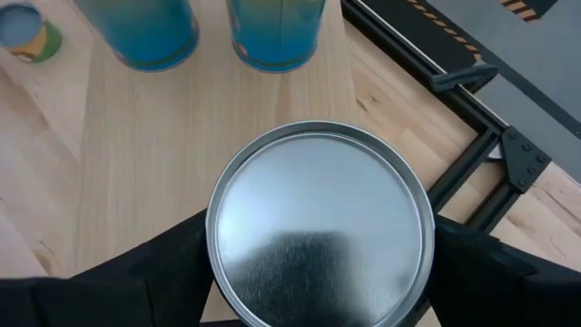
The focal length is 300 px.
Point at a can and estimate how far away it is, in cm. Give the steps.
Position in the image: (320, 223)
Endpoints: (205, 223), (434, 223)
Size in pixels = 434 - 205 = 229 px
Actual size ~ 6.9 cm
Distance from the camera = focal length * actual size / size in pixels = 300 * 6.9 / 229 = 9.0 cm
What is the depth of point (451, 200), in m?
0.351
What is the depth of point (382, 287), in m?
0.087
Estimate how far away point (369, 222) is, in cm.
9.3
